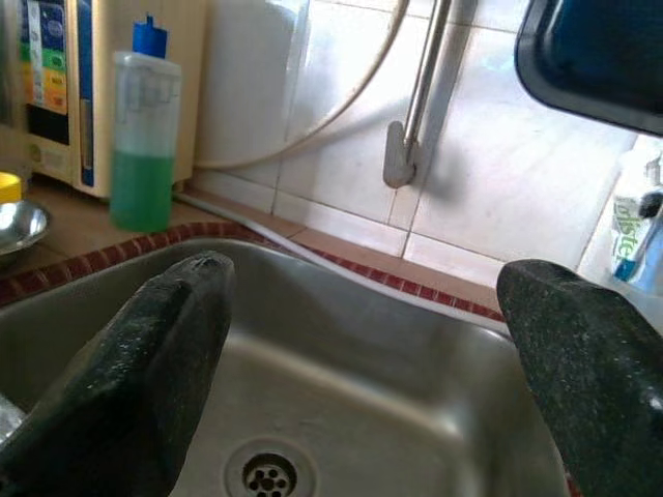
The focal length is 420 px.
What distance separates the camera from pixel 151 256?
416 millimetres

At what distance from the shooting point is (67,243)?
36.7cm

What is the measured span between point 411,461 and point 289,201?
33.6 centimetres

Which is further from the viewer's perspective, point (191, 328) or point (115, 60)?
point (115, 60)

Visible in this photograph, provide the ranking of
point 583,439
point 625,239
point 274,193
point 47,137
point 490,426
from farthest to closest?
point 274,193 → point 47,137 → point 490,426 → point 625,239 → point 583,439

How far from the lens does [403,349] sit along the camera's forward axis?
0.45 m

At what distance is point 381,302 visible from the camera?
1.446 ft

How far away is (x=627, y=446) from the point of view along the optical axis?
5.9 centimetres

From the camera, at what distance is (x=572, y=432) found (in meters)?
0.07

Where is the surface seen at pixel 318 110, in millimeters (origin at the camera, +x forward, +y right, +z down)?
(509, -17, -164)

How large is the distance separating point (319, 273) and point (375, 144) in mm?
169

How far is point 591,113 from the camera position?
0.41m

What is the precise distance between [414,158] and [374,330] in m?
0.20

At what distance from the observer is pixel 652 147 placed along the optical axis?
0.41 metres

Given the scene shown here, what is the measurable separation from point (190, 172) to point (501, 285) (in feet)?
1.74

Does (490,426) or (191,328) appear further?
(490,426)

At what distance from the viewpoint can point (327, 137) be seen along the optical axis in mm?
512

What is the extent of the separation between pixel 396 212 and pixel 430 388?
8.07 inches

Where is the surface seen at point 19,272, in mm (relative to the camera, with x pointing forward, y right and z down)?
(306, -233, 22)

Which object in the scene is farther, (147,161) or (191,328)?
(147,161)

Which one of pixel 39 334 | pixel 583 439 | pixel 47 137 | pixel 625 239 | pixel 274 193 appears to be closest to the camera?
pixel 583 439

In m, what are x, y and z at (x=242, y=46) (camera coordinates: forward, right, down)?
(0.526, -0.114, -0.252)
